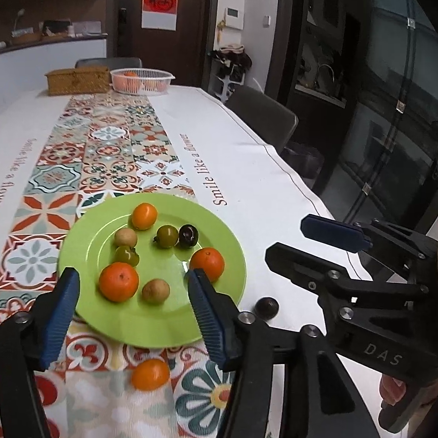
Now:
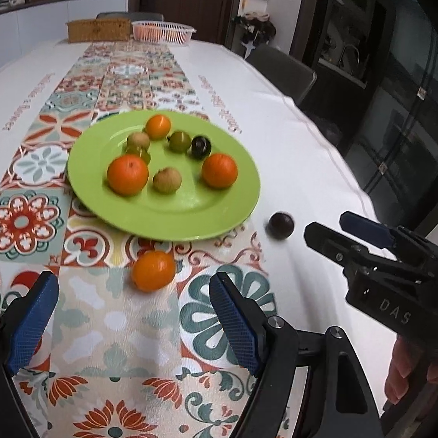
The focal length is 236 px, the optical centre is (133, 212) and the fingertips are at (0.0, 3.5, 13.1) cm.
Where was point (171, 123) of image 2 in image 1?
[156, 212]
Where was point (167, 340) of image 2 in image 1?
[166, 426]
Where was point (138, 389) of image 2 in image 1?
out of view
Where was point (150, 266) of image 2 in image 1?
[147, 368]
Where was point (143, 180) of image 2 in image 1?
[134, 288]
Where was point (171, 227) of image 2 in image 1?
[162, 333]
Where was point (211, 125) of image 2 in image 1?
[197, 203]
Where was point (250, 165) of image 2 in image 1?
[236, 250]
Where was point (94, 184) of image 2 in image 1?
[87, 291]
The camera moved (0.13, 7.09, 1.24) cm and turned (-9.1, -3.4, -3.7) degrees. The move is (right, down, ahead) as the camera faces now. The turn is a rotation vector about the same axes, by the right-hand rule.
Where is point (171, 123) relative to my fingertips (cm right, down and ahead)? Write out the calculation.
Same point in image 1: (156, 212)
Lens distortion: too large to triangulate
Depth by eye ≈ 29.6 cm
Right of the camera ≈ 5.0 cm
Down from the camera ≈ -11.8 cm
From the fingertips = (right, down, depth) − fingertips = (5.0, -11.8, 29.6) − (0.0, 3.5, 13.1) = (5.0, -15.3, 16.5) cm
Would the fingertips close on that exact spot? no
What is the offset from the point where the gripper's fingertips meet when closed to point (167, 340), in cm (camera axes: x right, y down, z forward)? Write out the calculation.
Same point in image 1: (166, 426)
Lens distortion: too large to triangulate
Depth by eye ≈ 15.9 cm
Right of the camera ≈ 2.5 cm
Down from the camera ≈ 9.8 cm
From the fingertips = (right, down, depth) − fingertips = (2.5, 9.8, 15.9) − (0.0, 3.5, 13.1) = (2.5, 6.3, 2.8) cm
Would the fingertips close on that exact spot? no
